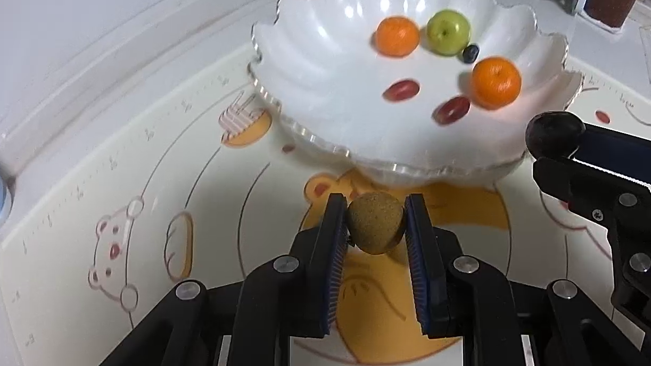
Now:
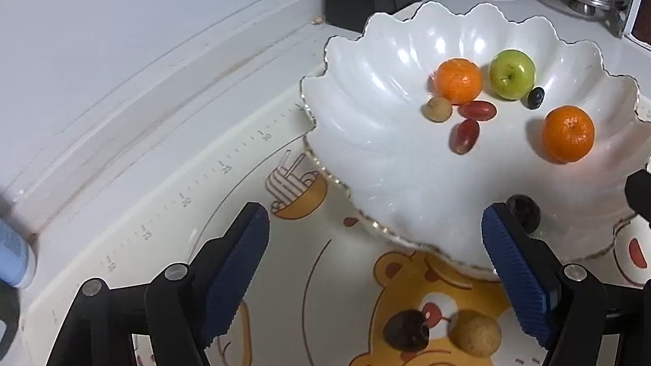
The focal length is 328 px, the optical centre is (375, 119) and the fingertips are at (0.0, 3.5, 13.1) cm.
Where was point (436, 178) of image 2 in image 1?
[369, 114]
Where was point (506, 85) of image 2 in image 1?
[441, 40]
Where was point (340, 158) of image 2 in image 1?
[283, 90]
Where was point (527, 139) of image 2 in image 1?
[458, 87]
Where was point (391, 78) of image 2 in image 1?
[336, 31]
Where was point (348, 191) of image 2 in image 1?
[288, 119]
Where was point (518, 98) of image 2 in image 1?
[453, 53]
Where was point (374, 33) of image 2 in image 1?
out of view
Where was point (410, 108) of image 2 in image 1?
[352, 57]
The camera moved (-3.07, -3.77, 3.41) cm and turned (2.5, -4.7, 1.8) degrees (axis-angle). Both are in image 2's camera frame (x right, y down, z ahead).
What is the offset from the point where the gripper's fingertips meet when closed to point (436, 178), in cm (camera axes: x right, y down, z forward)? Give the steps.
In image 1: (369, 114)
Lens distortion: small
Corrected for the turn = (369, 114) rotated by (-2.5, 4.7, -1.8) degrees = (396, 128)
Shift in y = 128 - 178 = -50 px
Pixels from centre = 128 - 119 = 9 px
Depth = (focal length × move down - pixels from centre × move ahead) / shift = (328 × (-3.77) - 9 × 3.41) / (-50) = (-1236.56 - 30.69) / (-50) = -1267.25 / (-50) = 25.3 cm
Right of the camera ≈ 4.9 cm
Down from the camera ≈ 4.6 cm
Offset = (right, down, depth) - fingertips = (4.9, 4.6, 25.3) - (0.0, 3.5, 13.1) = (4.9, 1.1, 12.2) cm
Between the fingers? no
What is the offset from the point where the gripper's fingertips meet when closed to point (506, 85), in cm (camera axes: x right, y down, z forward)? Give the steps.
In image 1: (441, 40)
Lens distortion: too large to triangulate
Depth by eye ≈ 29.0 cm
Right of the camera ≈ 12.4 cm
Down from the camera ≈ -3.2 cm
Offset = (right, down, depth) - fingertips = (12.4, -3.2, 29.0) - (0.0, 3.5, 13.1) = (12.4, -6.7, 15.9) cm
Between the fingers? no
